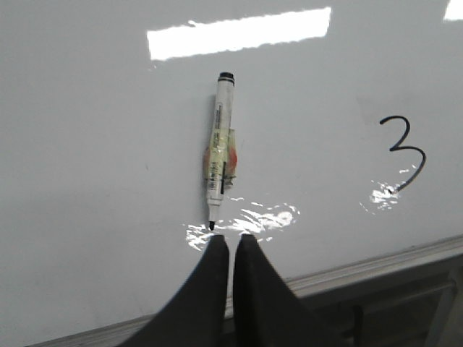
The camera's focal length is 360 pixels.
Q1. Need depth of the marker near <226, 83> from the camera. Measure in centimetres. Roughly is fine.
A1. About 31 centimetres.

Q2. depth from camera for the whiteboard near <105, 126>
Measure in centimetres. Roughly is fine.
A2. 31 centimetres, roughly.

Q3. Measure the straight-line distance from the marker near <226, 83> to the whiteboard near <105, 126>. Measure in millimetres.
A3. Around 112 millimetres, point to point.

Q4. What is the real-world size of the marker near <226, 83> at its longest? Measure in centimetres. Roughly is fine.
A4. Approximately 13 centimetres.

